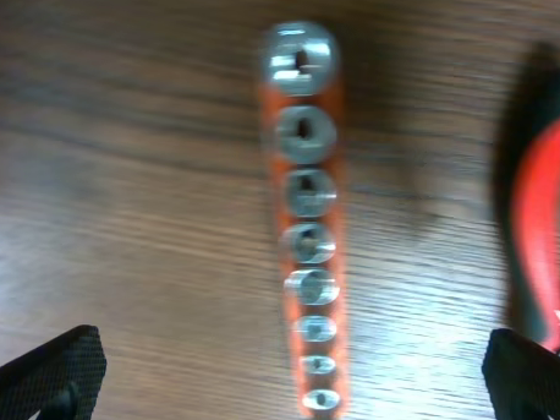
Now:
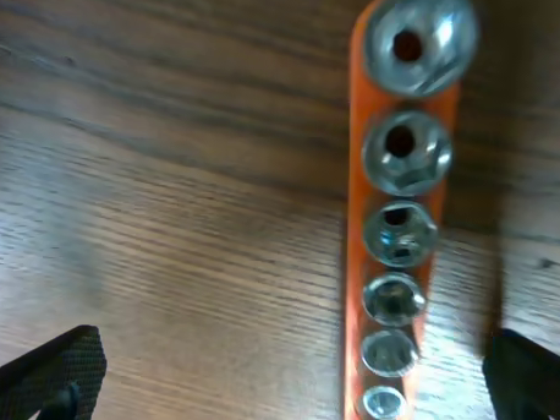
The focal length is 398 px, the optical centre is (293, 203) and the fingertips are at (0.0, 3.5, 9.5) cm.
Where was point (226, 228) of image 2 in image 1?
[187, 211]
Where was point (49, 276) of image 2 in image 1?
[48, 265]
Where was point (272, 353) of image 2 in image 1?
[233, 313]
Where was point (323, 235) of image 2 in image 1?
[262, 209]
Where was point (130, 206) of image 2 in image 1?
[112, 200]
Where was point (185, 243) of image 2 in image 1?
[156, 226]
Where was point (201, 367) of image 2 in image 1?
[178, 333]
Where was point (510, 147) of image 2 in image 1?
[389, 130]
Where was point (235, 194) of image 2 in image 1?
[192, 183]
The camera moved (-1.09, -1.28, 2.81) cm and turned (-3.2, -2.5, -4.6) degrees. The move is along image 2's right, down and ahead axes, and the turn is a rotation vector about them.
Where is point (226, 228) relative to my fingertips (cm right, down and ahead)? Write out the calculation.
Match in image 1: (187, 211)
Lens distortion: small
Corrected for the turn = (187, 211) rotated by (3.2, 2.5, 4.6) degrees = (206, 181)
Shift in y = 181 - 228 = -47 px
Pixels from centre = 181 - 203 = -22 px
Depth = (focal length · move down - pixels from centre · move ahead) / shift = (398 · (-1.28) - (-22) · 2.81) / (-47) = (-509.44 - (-61.82)) / (-47) = -447.62 / (-47) = 9.5 cm
Right of the camera = (x - centre x) · depth / focal length = (226 - 293) · 9.5 / 398 = -1.6 cm
Down from the camera = (y - centre y) · depth / focal length = (228 - 203) · 9.5 / 398 = 0.6 cm
Offset = (right, down, depth) - fingertips = (-1.6, 0.6, 9.5) - (0.0, 3.5, 9.5) = (-1.6, -2.9, 0.0) cm
Between the fingers? no
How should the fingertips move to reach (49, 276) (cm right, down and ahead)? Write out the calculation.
Match in image 1: (48, 265)
Lens distortion: small
Corrected for the turn = (48, 265) rotated by (3.2, 2.5, 4.6) degrees = (69, 223)
Shift in y = 223 - 276 = -53 px
Pixels from centre = 223 - 203 = 20 px
Depth = (focal length · move down - pixels from centre · move ahead) / shift = (398 · (-1.28) - 20 · 2.81) / (-53) = (-509.44 - 56.2) / (-53) = -565.64 / (-53) = 10.7 cm
Right of the camera = (x - centre x) · depth / focal length = (49 - 293) · 10.7 / 398 = -6.6 cm
Down from the camera = (y - centre y) · depth / focal length = (276 - 203) · 10.7 / 398 = 2.0 cm
Offset = (right, down, depth) - fingertips = (-6.6, 2.0, 10.7) - (0.0, 3.5, 9.5) = (-6.6, -1.5, 1.2) cm
Between the fingers? no
